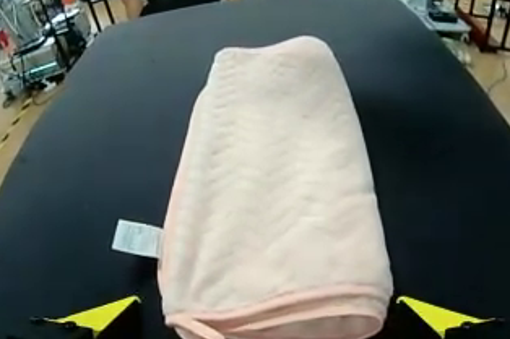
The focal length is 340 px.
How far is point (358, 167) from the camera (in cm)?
26.6
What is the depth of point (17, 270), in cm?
27.6
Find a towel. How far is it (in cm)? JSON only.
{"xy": [273, 257], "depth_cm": 22.1}
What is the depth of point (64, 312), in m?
0.24
